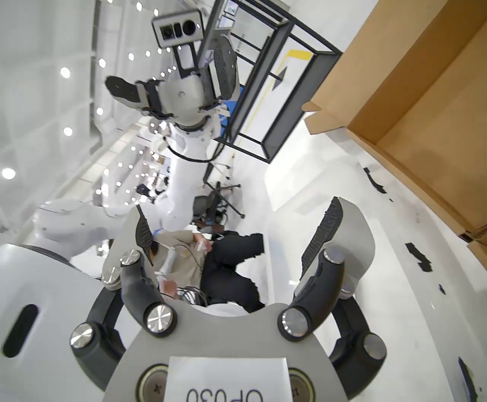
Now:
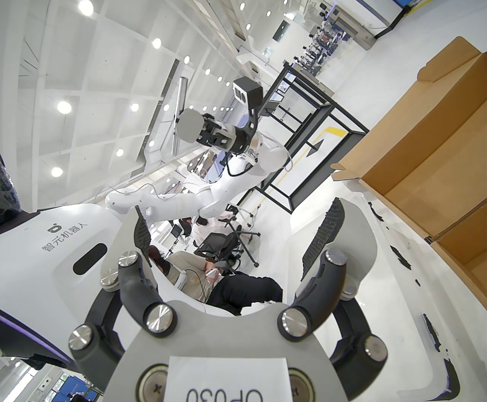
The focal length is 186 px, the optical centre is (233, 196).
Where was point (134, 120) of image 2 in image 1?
[71, 89]
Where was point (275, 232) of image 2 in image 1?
[254, 181]
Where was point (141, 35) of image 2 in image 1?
out of view
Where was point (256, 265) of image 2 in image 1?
[242, 216]
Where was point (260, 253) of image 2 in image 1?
[243, 204]
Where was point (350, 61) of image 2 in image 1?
out of view
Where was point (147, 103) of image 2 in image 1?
[78, 63]
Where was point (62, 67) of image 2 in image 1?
out of view
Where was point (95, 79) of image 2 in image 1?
[7, 52]
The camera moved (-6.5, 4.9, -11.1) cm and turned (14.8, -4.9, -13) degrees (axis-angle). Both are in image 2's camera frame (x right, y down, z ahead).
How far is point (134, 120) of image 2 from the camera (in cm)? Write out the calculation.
In image 1: (71, 89)
Lens distortion: too large to triangulate
Estimated depth ~ 408.7 cm
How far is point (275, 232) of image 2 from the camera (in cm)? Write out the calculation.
In image 1: (254, 181)
Lens distortion: small
Corrected for the turn = (254, 181) rotated by (-14.8, 4.9, 13) degrees = (268, 236)
Disparity in x = 268 - 275 = -7 px, too small to triangulate
Estimated depth ~ 254.2 cm
